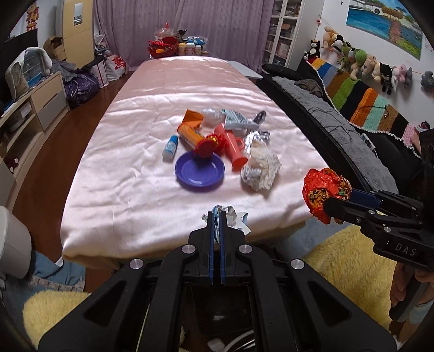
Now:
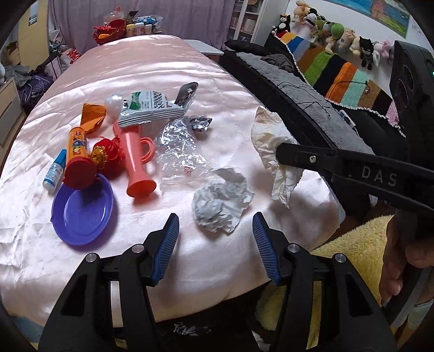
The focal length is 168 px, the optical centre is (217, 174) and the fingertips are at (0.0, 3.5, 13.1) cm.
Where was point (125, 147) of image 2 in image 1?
[228, 140]
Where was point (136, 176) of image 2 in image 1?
[237, 156]
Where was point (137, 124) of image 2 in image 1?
[234, 129]
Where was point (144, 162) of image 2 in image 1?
[240, 150]
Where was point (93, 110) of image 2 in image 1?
[194, 115]
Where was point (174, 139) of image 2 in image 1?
[254, 141]
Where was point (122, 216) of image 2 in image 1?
[226, 176]
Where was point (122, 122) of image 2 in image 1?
[226, 126]
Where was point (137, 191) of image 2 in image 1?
[237, 164]
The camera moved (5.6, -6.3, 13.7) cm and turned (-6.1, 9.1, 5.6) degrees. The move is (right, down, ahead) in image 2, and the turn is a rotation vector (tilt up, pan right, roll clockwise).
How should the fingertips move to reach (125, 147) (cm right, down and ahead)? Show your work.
In image 1: (228, 140)
Lens distortion: too large to triangulate
Depth ~ 14.3 cm
Right of the camera ~ -8.9 cm
Down from the camera ~ -2.6 cm
Offset = (right, down, depth) - fingertips = (-8.9, -2.6, 14.3) - (0.0, 3.5, 13.1) = (-8.9, -6.1, 1.2) cm
Between the fingers? no
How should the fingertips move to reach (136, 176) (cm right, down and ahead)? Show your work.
In image 1: (237, 156)
Lens distortion: too large to triangulate
Depth ~ 13.0 cm
Right of the camera ~ -6.9 cm
Down from the camera ~ 0.2 cm
Offset = (right, down, depth) - fingertips = (-6.9, 0.2, 13.0) - (0.0, 3.5, 13.1) = (-6.9, -3.3, -0.1) cm
Between the fingers? no
